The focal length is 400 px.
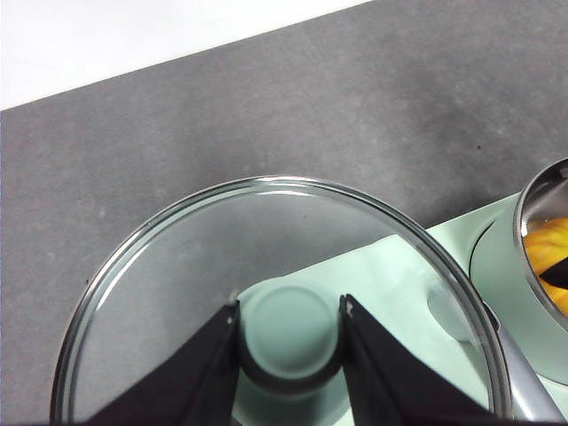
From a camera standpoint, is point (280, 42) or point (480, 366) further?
point (280, 42)

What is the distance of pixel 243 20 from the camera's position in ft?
1.772

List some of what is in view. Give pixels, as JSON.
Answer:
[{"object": "glass lid", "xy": [178, 294]}]

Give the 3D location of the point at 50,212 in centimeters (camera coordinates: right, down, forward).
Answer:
(-26.1, -0.1, 44.0)

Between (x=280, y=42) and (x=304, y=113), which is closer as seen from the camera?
(x=304, y=113)

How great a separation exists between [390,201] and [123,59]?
37.6cm

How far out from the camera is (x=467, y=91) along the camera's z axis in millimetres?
518

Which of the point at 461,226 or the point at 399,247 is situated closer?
the point at 399,247

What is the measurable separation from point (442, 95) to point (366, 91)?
9.6 cm

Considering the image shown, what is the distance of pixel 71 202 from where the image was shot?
1.463 ft

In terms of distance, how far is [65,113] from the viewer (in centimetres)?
50.6

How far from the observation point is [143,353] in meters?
0.142

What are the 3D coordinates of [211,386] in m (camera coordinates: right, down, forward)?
(-0.017, 0.037, 0.087)

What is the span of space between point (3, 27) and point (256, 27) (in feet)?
0.972

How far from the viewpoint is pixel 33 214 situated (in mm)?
440

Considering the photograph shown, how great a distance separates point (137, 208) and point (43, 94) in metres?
0.217

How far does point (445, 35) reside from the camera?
0.567m

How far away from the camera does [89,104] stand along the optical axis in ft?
1.683
